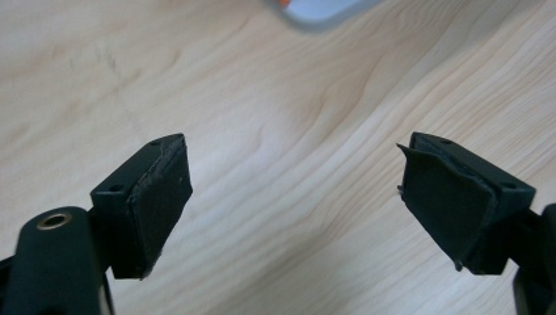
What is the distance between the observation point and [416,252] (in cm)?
15.4

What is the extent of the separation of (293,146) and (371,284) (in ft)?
0.298

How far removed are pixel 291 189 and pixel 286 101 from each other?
65mm

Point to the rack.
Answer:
[321, 11]

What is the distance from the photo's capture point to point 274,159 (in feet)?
0.593

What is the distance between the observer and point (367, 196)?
16.8cm

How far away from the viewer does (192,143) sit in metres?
0.188

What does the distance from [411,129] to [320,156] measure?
0.210 feet

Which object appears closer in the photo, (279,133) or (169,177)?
(169,177)

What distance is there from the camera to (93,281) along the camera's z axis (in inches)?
2.07

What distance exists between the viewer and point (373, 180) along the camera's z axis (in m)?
0.173

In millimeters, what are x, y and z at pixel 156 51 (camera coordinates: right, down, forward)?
(-96, -84, 225)

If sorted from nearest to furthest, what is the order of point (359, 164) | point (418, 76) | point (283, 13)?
point (359, 164), point (418, 76), point (283, 13)

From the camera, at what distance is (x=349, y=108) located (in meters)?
0.196

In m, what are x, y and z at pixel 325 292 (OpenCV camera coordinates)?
(0.025, 0.069, 0.147)

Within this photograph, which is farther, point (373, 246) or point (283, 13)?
point (283, 13)

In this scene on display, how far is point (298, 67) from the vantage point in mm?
213

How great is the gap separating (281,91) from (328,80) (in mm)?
35
